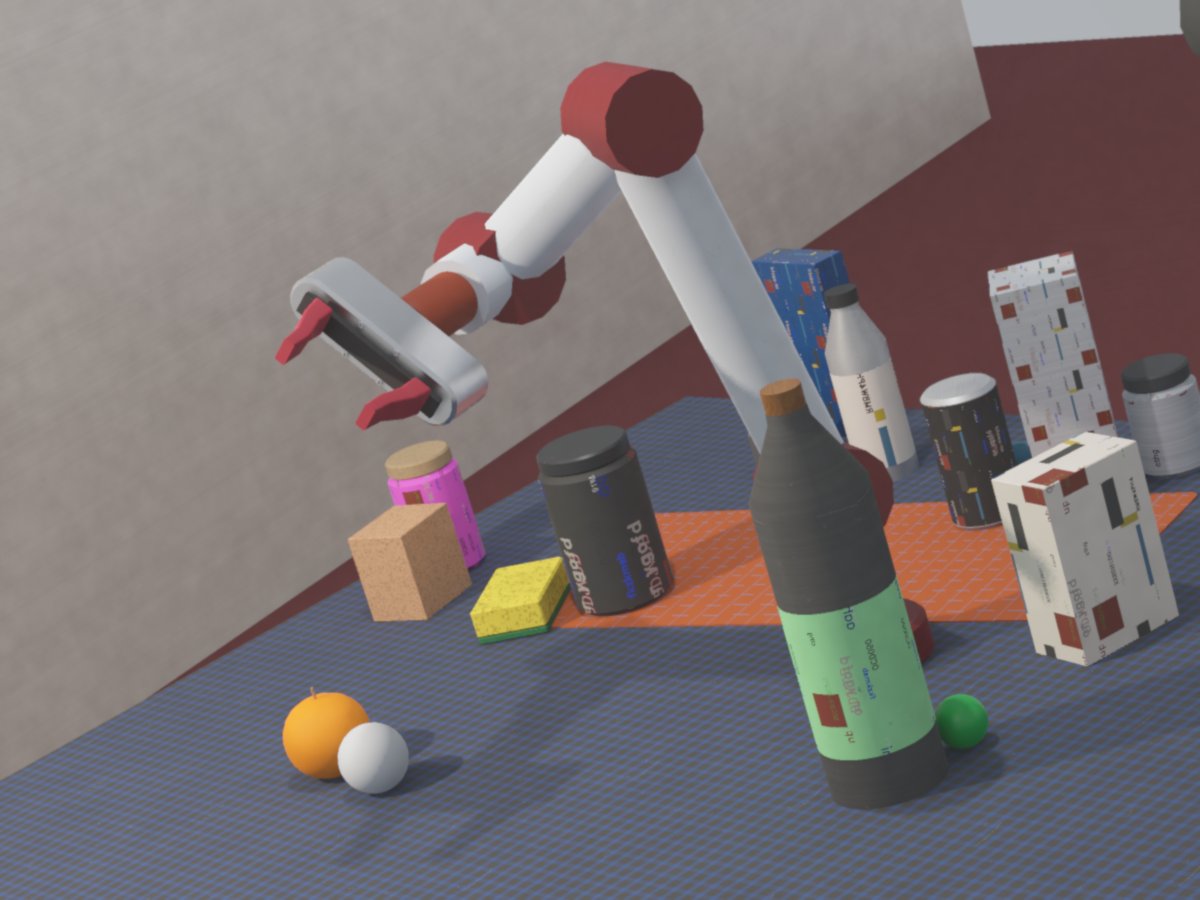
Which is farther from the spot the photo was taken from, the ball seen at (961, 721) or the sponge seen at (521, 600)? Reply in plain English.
That's the sponge.
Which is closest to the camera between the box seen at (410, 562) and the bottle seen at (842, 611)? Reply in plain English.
The bottle, it seems.
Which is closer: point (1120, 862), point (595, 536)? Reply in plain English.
Point (1120, 862), by the look of it.
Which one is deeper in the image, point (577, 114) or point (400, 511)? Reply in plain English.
The farther one is point (400, 511).
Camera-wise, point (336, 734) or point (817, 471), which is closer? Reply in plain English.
Closer: point (817, 471)
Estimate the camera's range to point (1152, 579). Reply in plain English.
2.46 meters from the camera.
